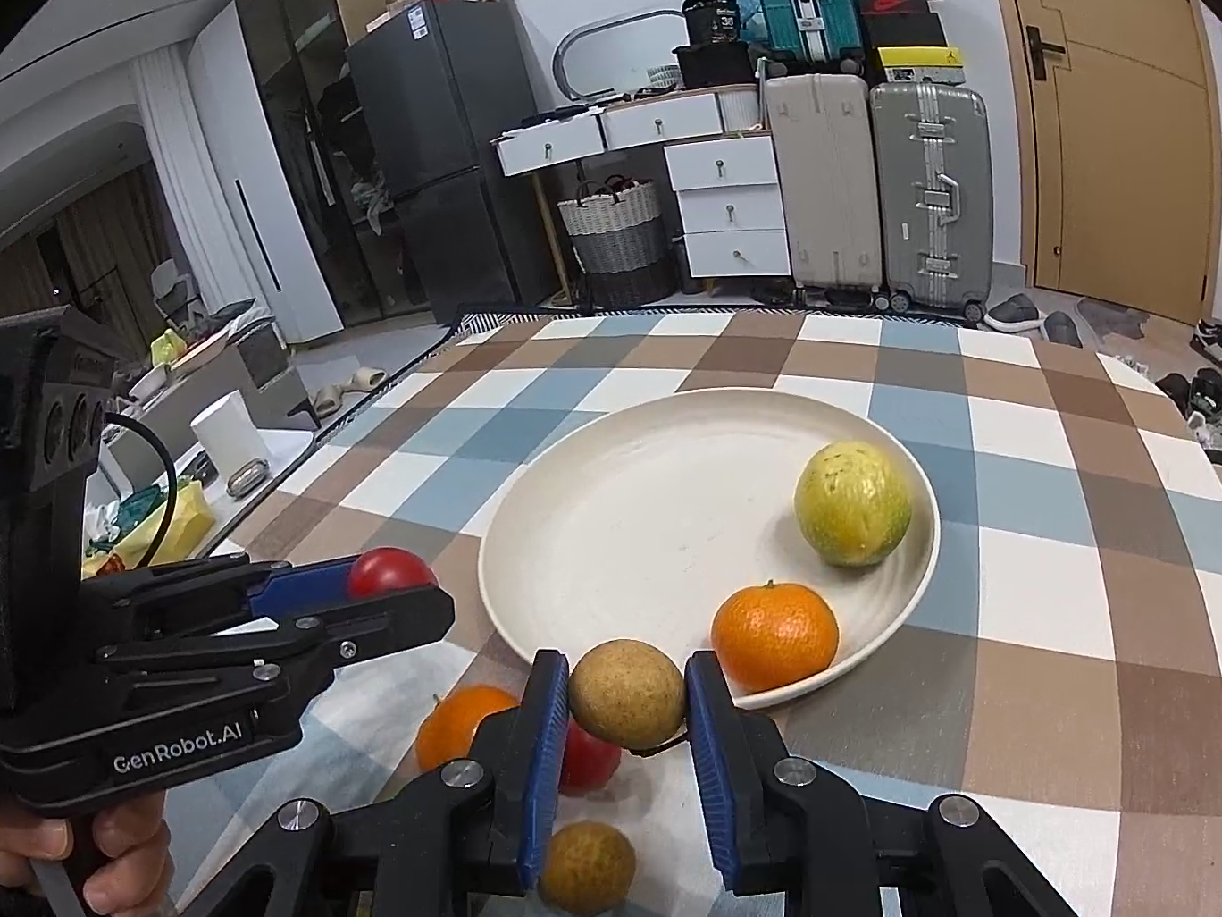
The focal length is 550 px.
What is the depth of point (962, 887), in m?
0.048
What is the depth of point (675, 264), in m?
1.934
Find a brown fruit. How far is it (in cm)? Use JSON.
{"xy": [626, 694], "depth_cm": 10.7}
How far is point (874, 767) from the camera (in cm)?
15.2
